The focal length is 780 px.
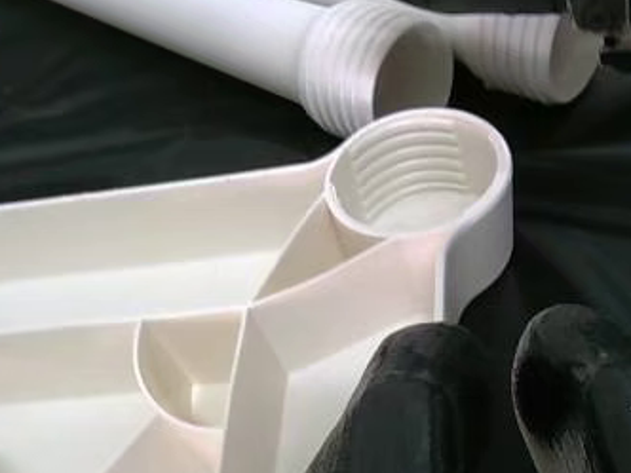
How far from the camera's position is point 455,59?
0.896 feet

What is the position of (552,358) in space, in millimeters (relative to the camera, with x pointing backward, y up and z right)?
(-82, -13, 26)

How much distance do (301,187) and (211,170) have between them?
0.252 feet

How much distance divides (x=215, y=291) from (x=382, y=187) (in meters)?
0.062

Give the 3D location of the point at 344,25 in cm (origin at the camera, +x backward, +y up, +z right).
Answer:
(-24.0, 6.3, 0.9)

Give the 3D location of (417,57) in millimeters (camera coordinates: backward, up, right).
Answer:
(-249, 57, 32)

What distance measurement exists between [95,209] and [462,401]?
0.176m

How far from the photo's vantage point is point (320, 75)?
0.243 m

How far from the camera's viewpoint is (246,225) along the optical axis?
233mm

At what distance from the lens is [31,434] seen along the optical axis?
0.220 metres

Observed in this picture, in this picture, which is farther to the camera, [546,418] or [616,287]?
[616,287]

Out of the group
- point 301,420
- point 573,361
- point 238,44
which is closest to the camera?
point 573,361

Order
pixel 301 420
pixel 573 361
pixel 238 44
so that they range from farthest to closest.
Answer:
pixel 238 44 → pixel 301 420 → pixel 573 361

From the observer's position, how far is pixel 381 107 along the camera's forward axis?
25.5cm

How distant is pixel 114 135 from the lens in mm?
327

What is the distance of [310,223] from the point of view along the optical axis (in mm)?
207

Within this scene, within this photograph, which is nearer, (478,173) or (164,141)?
(478,173)

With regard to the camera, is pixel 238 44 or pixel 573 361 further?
pixel 238 44

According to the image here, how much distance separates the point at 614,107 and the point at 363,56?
0.084 m

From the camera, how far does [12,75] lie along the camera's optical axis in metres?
0.399

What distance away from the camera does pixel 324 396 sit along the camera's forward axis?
18.5 centimetres

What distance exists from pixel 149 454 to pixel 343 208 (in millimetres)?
80

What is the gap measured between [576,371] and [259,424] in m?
0.111
